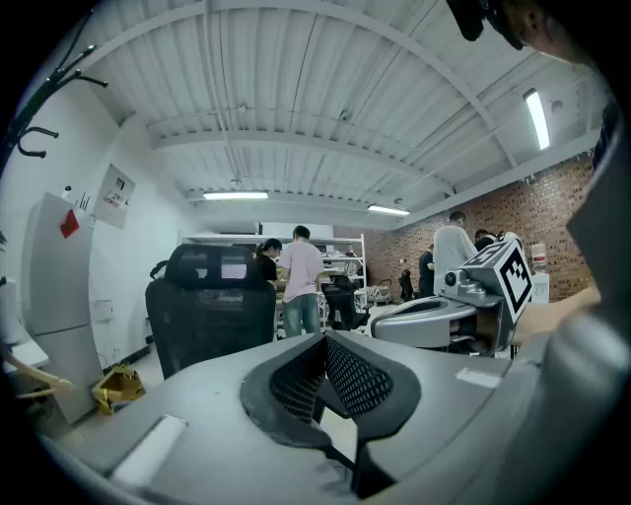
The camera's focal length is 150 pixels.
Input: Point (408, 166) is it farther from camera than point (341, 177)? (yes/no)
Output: No.
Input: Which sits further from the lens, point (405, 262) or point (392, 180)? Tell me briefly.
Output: Farther: point (405, 262)
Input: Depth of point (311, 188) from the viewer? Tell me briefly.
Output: About 2.94 metres from the camera.
